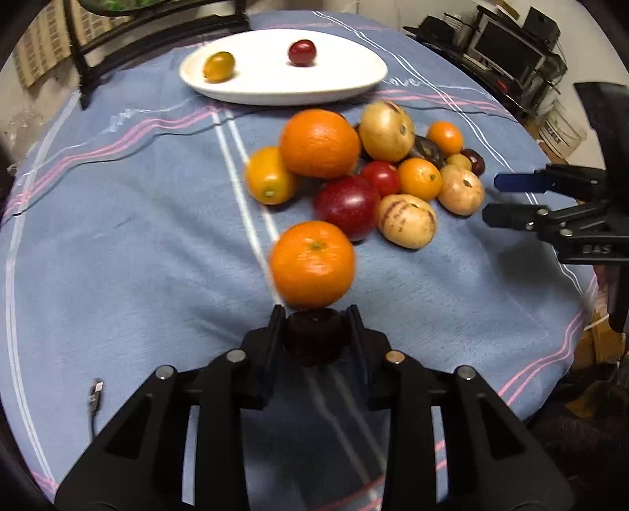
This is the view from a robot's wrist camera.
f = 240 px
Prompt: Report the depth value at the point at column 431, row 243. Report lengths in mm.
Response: That's 161 mm.

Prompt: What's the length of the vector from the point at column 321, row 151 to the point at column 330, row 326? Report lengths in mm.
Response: I get 85 mm.

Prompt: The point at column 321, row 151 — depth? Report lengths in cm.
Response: 11.3 cm from the camera.

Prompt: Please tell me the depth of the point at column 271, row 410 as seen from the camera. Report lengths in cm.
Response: About 10.5 cm.

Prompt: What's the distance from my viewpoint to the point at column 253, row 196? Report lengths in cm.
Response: Maybe 14.9 cm.

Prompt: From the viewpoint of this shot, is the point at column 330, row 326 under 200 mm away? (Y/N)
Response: Y

